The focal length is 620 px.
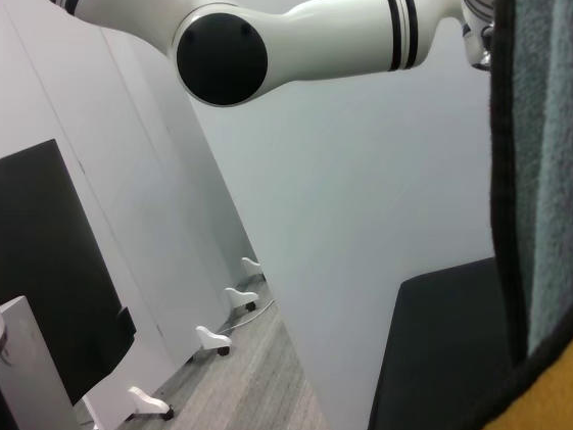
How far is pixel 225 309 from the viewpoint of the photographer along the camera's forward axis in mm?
2882

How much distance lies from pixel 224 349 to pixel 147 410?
0.442 meters

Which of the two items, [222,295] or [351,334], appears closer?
[351,334]

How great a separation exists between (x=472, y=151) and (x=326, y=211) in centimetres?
19.6

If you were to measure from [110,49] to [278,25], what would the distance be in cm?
218.1

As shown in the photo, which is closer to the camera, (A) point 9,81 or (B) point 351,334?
(B) point 351,334

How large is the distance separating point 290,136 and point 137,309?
67.36 inches

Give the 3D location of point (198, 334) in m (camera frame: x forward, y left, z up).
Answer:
(2.605, 0.366, -0.500)

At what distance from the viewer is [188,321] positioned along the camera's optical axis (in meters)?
2.594

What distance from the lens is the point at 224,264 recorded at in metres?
2.978

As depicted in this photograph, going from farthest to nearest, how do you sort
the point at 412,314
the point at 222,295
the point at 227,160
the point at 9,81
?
the point at 222,295 > the point at 9,81 > the point at 227,160 > the point at 412,314

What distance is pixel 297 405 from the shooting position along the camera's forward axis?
203.0 cm

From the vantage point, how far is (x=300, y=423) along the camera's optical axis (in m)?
1.935

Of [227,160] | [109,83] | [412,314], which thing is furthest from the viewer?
[109,83]

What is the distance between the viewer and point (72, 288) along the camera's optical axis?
870mm

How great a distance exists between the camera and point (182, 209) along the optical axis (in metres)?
2.674

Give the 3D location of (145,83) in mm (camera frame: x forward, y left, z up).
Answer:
(2555, 575, 540)

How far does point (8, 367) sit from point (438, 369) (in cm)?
44.0

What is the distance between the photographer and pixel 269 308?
2860 millimetres

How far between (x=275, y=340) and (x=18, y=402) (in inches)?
75.00

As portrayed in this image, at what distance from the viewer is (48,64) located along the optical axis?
2.102 meters

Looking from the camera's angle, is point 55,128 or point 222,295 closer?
point 55,128

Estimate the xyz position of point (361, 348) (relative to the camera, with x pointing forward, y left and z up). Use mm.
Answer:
(857, -103, -185)
